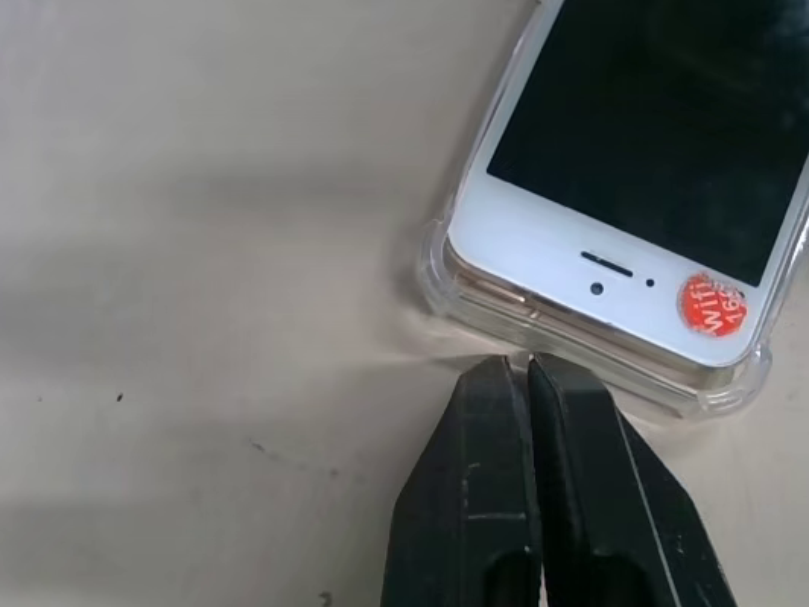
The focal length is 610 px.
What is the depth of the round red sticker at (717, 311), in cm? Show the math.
Real size ≈ 1.1 cm
Endpoints: (680, 292), (742, 324)
Size in the image = √((742 − 680)² + (324 − 292)²) = 70 px
Distance from the camera = focal length × real size / size in the image = 610 × 1.1 / 70 = 9.6 cm
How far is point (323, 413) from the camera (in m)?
0.10
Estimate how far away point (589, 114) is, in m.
0.10
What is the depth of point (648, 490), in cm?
6.6
